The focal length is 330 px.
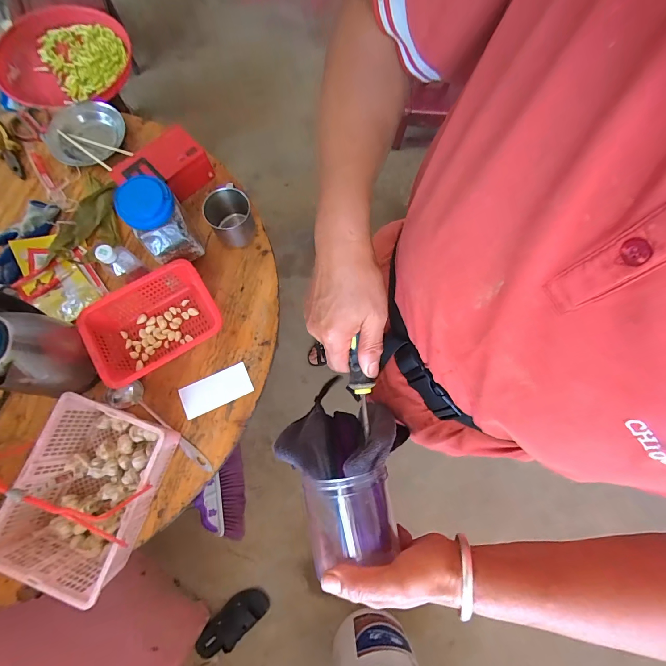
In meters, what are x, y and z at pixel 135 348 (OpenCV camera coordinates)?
(-0.430, 0.034, 0.718)

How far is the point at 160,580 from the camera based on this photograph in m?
1.112

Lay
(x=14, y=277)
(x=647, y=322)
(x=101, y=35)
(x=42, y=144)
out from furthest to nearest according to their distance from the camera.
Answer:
(x=101, y=35) > (x=42, y=144) > (x=14, y=277) > (x=647, y=322)

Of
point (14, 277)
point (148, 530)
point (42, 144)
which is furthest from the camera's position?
point (42, 144)

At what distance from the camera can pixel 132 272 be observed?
2.352 ft

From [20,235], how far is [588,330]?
104.1cm

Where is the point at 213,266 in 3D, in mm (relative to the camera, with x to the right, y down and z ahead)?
(-281, -156, 776)

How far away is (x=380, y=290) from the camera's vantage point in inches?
11.46

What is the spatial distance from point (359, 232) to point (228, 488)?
3.916 feet

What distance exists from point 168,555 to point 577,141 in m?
1.490

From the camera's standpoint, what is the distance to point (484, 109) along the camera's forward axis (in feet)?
0.636

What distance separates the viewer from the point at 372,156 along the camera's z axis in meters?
0.291

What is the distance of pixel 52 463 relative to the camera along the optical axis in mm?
624

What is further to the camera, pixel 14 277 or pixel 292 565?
pixel 292 565

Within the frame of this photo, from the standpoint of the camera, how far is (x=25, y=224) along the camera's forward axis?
29.39 inches

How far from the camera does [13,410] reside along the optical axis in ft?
2.288

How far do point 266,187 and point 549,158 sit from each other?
1504 mm

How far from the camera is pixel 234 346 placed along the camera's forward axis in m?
0.737

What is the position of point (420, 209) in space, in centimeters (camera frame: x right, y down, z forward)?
(6.8, -9.5, 25.5)

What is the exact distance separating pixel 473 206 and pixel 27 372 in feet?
2.358

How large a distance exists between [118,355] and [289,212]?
110.7 cm

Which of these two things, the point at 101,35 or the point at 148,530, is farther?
the point at 101,35

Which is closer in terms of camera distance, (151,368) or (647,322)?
(647,322)
